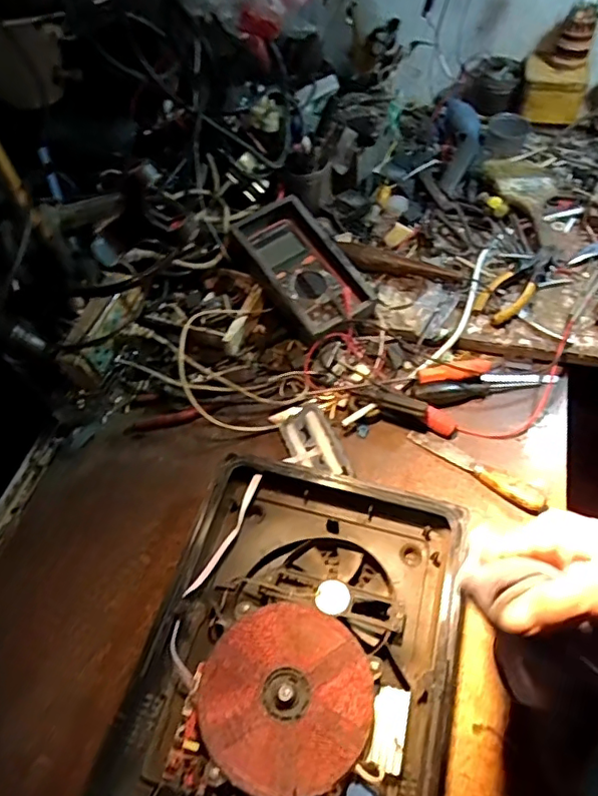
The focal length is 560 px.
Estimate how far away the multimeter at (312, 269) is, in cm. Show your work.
Edges: (257, 211), (346, 326)
Actual span ≈ 19.2 cm
Span in pixels = sqrt((346 - 257)^2 + (326 - 211)^2) = 145 px
Depth = focal length * actual span / span in pixels = 560 * 19.2 / 145 = 74.2 cm
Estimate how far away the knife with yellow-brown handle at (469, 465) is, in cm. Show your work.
Edges: (407, 435), (547, 507)
Actual span ≈ 17.7 cm
Span in pixels = sqrt((547 - 407)^2 + (507 - 435)^2) = 157 px
Depth = focal length * actual span / span in pixels = 560 * 17.7 / 157 = 63.1 cm
